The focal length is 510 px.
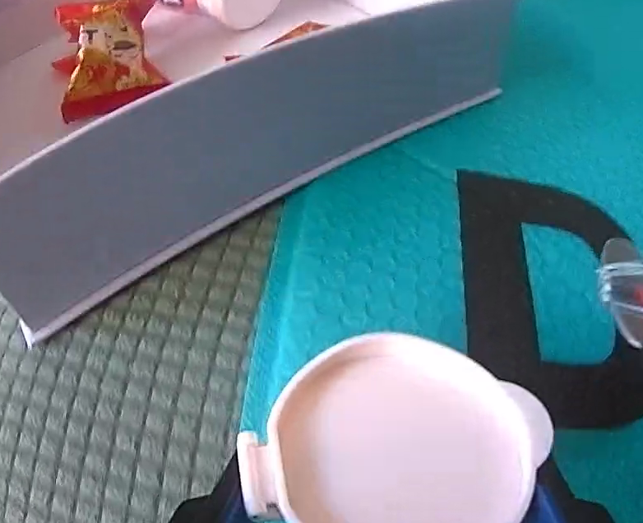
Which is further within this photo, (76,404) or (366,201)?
(366,201)

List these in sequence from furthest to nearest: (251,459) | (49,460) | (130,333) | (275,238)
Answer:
(275,238)
(130,333)
(49,460)
(251,459)

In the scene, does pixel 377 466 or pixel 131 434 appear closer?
pixel 377 466

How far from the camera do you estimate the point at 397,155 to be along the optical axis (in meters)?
0.20

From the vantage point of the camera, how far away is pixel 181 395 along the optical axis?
13.7 centimetres

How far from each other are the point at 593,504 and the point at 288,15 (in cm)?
27.7

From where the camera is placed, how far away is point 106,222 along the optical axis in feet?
0.45

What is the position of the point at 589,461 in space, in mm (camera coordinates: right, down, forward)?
(76, 57, 122)

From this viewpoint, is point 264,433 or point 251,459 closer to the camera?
point 251,459

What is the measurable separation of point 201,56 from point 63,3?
119 mm

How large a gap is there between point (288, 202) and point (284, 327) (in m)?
0.05

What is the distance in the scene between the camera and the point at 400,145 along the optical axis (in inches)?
7.83

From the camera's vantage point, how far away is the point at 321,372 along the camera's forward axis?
111 millimetres

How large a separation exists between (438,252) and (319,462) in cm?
9.2

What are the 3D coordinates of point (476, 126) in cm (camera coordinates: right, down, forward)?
(6.7, -6.1, 21.1)

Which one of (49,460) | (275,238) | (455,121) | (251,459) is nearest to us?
(251,459)

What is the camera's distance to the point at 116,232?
0.14 meters

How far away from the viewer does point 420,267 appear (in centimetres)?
16.3

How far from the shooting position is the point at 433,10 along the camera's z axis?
0.525ft

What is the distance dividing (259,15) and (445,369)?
0.729 ft

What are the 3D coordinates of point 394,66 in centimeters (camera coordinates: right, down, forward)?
(2.4, -7.0, 16.9)

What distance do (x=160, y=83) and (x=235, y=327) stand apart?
0.13m

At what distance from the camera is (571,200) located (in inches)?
7.34
